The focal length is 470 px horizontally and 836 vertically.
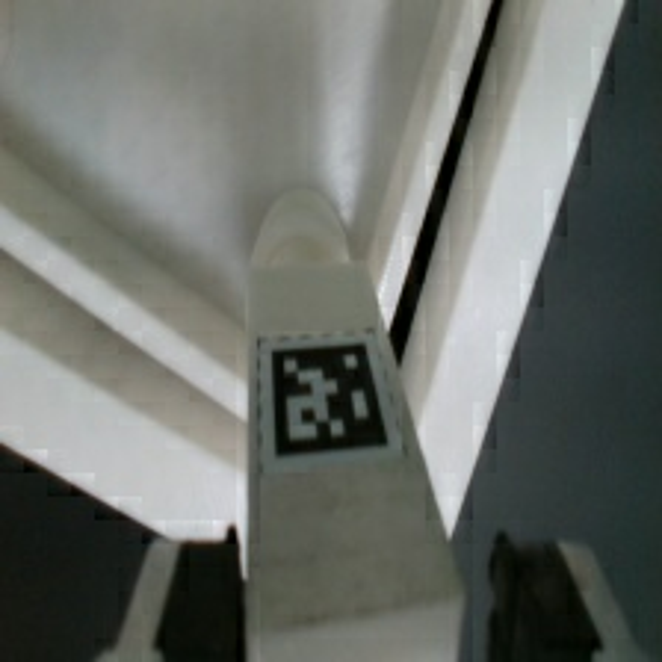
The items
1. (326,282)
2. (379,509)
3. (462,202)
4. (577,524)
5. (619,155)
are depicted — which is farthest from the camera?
(577,524)

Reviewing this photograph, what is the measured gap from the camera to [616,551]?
192 mm

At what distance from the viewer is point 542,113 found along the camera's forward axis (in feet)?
0.422

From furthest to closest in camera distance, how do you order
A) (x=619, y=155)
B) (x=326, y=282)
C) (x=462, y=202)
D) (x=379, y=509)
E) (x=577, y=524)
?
(x=577, y=524), (x=619, y=155), (x=462, y=202), (x=326, y=282), (x=379, y=509)

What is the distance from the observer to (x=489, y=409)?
5.65 inches

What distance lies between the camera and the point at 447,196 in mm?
156

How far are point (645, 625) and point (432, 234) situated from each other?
0.464 ft

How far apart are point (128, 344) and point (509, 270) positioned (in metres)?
0.114

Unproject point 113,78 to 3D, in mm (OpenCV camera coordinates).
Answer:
(-68, -43, 144)

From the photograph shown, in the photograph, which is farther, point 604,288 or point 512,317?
point 604,288

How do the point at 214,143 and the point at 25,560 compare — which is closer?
the point at 214,143

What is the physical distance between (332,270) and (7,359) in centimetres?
9.4

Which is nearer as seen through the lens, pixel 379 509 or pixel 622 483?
pixel 379 509

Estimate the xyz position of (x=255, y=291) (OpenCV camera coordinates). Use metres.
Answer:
(-0.019, -0.005, 0.108)

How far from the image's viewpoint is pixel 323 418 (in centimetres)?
8.4

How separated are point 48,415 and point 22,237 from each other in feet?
0.095

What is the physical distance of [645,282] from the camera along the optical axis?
171 mm

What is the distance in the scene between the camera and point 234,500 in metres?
0.144

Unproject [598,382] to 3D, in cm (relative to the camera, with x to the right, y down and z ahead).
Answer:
(9.9, 1.2, 17.7)

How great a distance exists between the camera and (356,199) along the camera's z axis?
156 mm

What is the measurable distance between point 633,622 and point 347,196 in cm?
16.3

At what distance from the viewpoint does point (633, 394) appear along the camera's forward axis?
17.9 centimetres
